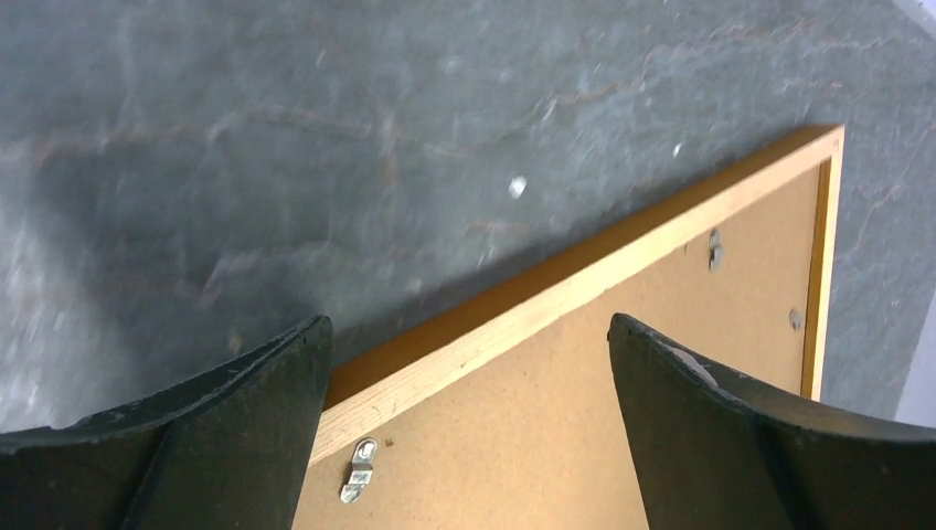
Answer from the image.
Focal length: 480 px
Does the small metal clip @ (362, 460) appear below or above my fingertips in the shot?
Below
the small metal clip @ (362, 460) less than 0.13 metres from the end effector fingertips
Yes
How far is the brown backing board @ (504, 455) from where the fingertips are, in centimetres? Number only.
8.1
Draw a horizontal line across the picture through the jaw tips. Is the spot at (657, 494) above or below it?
Below
